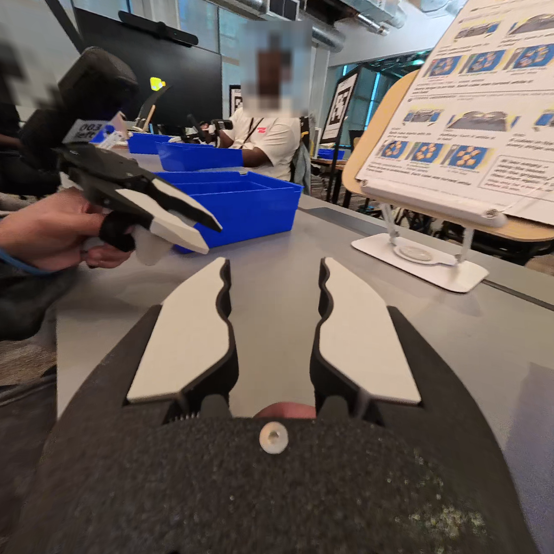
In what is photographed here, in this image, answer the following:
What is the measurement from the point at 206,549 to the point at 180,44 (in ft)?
14.799

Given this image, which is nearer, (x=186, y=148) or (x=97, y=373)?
(x=97, y=373)

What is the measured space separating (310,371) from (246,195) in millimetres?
391

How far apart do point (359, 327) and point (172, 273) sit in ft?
1.081

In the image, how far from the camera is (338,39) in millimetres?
4848

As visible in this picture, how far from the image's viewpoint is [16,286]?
9.41 inches

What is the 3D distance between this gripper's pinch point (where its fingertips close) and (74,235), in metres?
0.215

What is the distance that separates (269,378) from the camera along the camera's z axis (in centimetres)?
21.4

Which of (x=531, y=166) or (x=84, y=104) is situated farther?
(x=531, y=166)

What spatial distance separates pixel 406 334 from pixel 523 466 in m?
0.204

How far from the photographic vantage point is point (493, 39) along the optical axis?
35.2 cm

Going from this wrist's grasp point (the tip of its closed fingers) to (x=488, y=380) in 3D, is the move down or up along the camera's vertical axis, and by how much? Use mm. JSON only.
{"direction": "down", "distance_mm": 114}

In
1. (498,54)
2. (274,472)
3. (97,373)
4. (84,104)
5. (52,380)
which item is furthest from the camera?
(498,54)

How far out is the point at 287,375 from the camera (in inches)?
8.61

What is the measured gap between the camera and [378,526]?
3.8 cm

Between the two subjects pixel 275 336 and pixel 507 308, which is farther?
pixel 507 308

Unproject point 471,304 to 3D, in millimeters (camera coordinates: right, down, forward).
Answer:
(296, 41, 353)

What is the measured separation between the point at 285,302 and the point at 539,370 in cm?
28.7

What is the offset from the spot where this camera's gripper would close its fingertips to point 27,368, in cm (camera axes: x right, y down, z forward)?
(-102.7, 38.8, 81.3)

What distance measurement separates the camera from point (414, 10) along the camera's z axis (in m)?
3.927

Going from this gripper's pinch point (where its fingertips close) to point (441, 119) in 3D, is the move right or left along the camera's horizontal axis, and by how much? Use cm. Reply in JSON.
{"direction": "right", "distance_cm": 26.4}

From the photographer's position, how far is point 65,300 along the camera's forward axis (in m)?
0.280

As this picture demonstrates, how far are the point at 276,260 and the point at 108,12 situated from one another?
214.30 inches

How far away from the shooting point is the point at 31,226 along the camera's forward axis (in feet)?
0.700

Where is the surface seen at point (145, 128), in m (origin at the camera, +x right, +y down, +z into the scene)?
(-1.056, -1.193, 1.864)

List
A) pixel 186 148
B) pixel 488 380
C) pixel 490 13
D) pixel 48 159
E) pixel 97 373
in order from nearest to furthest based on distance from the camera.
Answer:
1. pixel 97 373
2. pixel 48 159
3. pixel 488 380
4. pixel 490 13
5. pixel 186 148

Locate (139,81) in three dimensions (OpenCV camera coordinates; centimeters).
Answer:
(-177.1, -252.7, 300.0)
